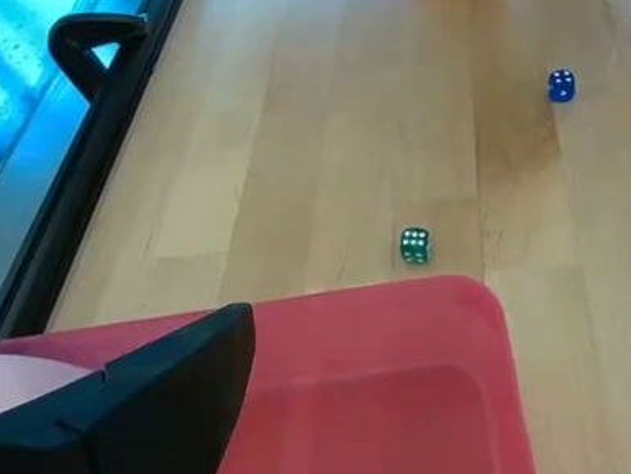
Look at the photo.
The distance between the lens and the surface at <374, 259> is 0.297 m.
The surface at <333, 43> lies at roughly 0.418 m from the camera.
The straight-line distance between the surface at <333, 43> and the surface at <589, 328> is 0.290 m.
The estimated depth of the surface at <477, 95> from the camera is 0.345 m.
The estimated depth of the surface at <212, 379> from the camera is 0.091 m.
From where the picture was taken, the surface at <100, 351> is about 0.242 m away.
